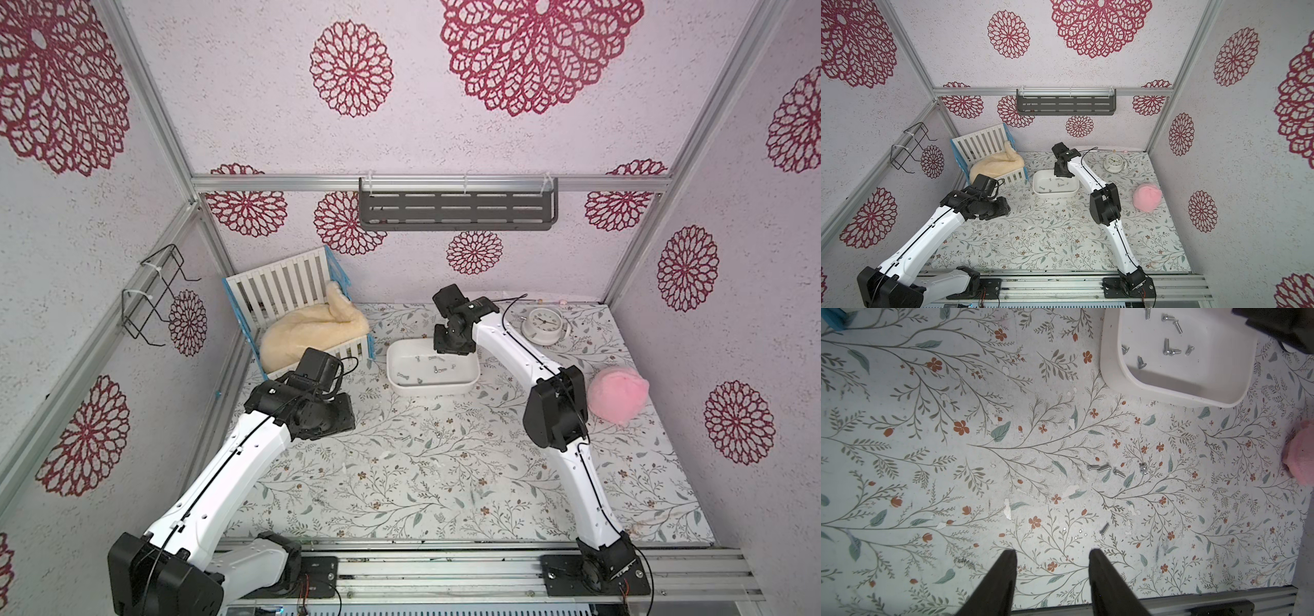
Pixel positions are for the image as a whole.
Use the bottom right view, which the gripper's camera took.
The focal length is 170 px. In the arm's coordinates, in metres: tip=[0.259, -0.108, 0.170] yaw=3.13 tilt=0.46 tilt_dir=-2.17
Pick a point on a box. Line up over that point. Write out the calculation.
Box: at (1167, 391)
Spot straight below the gripper: (1025, 488)
Error right in the picture ≈ 0.176 m
Error up in the picture ≈ 0.123 m
Picture right, in the arm's axes = (cos(yaw), sin(yaw)) = (cos(3.13), sin(3.13)) = (-1.000, 0.012)
Picture up, in the arm's axes = (-sin(yaw), cos(yaw)) = (-0.012, -1.000)
Move = error right · picture right + error up · picture up = 0.176 · (-1.000, 0.012) + 0.123 · (-0.012, -1.000) = (-0.177, -0.121) m
New position = tip + move = (0.259, -0.108) + (-0.177, -0.121) = (0.082, -0.229) m
Length of the move = √((-0.177)² + (-0.121)²) = 0.214 m
Lined up before the move (within 0.02 m)? 0.214 ≥ 0.02, so no
